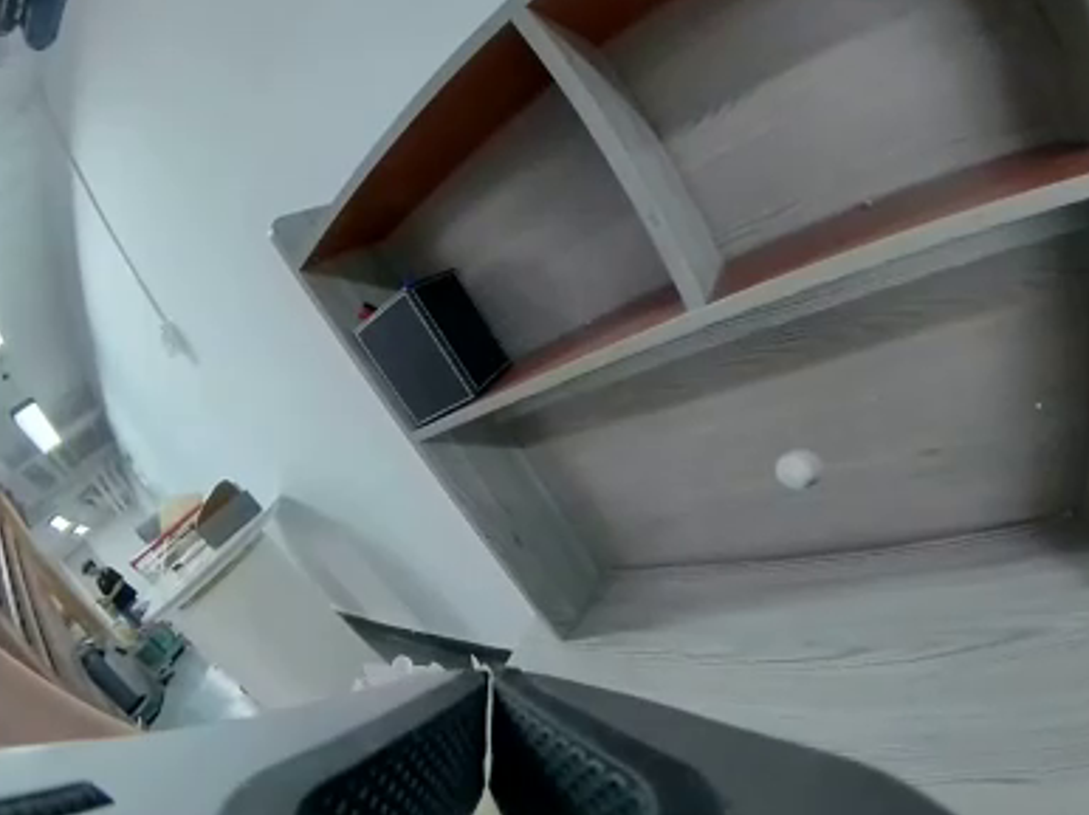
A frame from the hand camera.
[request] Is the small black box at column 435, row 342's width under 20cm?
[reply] Yes
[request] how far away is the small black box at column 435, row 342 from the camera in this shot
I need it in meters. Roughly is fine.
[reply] Depth: 0.36m.
